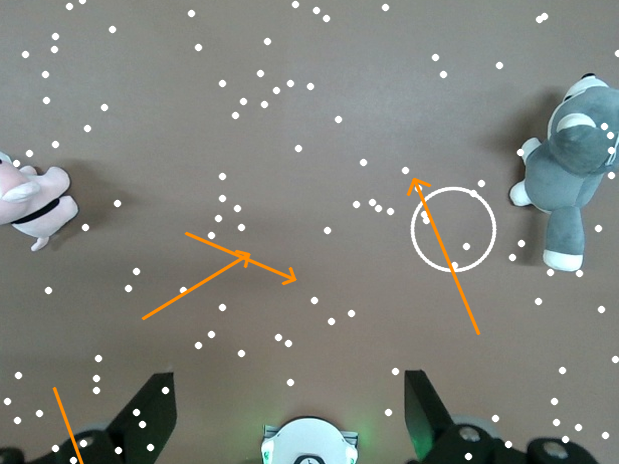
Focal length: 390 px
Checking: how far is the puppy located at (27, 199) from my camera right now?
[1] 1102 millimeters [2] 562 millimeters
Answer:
[2]
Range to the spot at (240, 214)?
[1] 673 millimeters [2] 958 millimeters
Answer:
[1]
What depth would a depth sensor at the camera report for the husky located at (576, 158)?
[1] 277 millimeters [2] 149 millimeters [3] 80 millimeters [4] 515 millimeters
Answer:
[4]
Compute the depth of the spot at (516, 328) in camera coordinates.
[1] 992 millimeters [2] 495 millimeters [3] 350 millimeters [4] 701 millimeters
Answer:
[4]
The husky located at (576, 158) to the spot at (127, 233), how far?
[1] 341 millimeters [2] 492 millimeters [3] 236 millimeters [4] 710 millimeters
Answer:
[4]
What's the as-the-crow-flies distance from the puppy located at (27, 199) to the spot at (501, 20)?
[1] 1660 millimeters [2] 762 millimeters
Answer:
[2]
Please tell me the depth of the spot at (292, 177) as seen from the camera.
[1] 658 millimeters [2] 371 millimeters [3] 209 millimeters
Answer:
[1]
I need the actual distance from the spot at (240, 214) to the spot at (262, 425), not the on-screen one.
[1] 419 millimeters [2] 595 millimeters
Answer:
[1]
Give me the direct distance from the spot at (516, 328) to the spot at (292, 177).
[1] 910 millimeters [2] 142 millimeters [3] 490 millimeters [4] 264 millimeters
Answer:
[3]
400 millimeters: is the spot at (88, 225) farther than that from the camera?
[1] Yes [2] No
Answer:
[1]
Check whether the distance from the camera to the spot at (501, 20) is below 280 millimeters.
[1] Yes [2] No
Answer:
[2]
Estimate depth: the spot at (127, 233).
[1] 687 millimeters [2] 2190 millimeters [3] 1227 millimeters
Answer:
[1]
